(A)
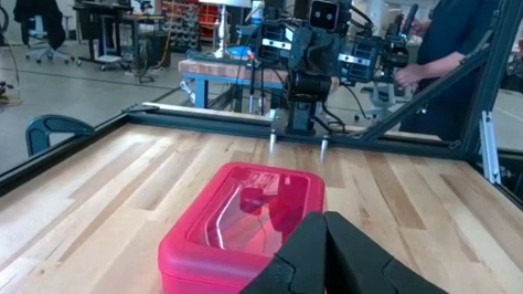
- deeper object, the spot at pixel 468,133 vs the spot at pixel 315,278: the spot at pixel 468,133
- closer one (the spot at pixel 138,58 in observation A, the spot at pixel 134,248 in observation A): the spot at pixel 134,248 in observation A
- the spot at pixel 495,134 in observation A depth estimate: 69.6 cm
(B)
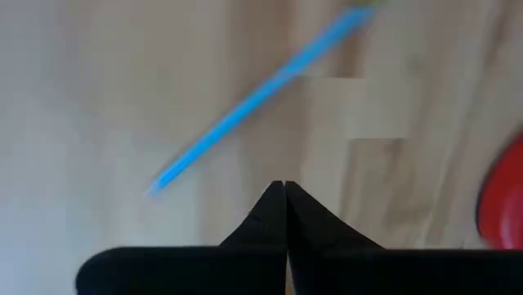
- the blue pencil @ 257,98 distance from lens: 16.8 cm
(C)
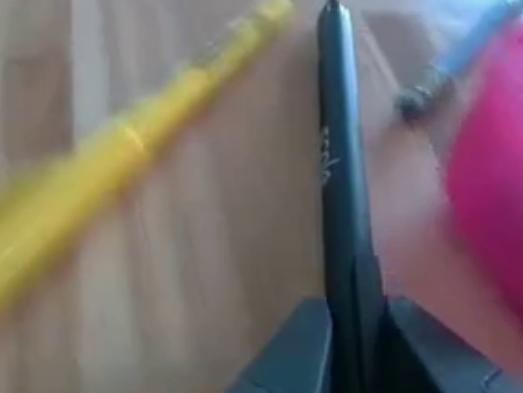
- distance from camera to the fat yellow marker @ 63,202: 11.7 cm
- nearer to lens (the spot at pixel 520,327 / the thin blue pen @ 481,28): the spot at pixel 520,327
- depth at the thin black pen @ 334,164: 13.2 cm
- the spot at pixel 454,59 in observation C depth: 18.6 cm
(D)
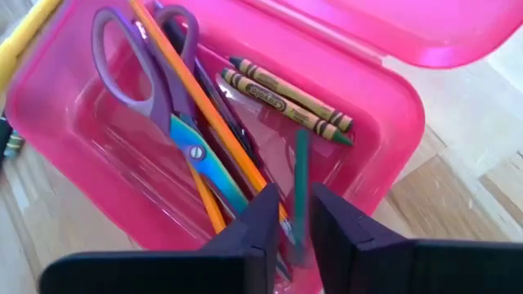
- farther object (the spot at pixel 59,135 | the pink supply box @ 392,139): the spot at pixel 59,135
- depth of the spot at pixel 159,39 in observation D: 14.7 cm
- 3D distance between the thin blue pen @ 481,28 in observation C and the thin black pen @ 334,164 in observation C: 10.6 cm
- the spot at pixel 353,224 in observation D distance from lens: 6.8 cm
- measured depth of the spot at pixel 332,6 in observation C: 17.6 cm
